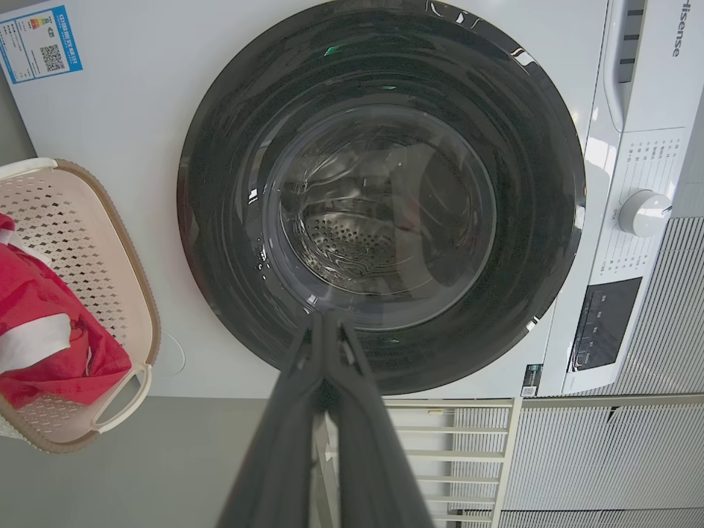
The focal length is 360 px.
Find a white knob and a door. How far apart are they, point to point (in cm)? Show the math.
White knob: at (644, 213), depth ≈ 38.1 cm
Door: at (232, 182), depth ≈ 40.7 cm
Gap across the image ≈ 46.0 cm
Depth gap = 40.7 - 38.1 = 2.6 cm
Straight-line distance = √(gap across the image² + depth gap²) = √(46.0² + 2.6²) = 46.1 cm
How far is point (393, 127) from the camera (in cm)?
39.4
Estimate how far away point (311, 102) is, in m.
0.371
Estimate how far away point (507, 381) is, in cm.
50.2
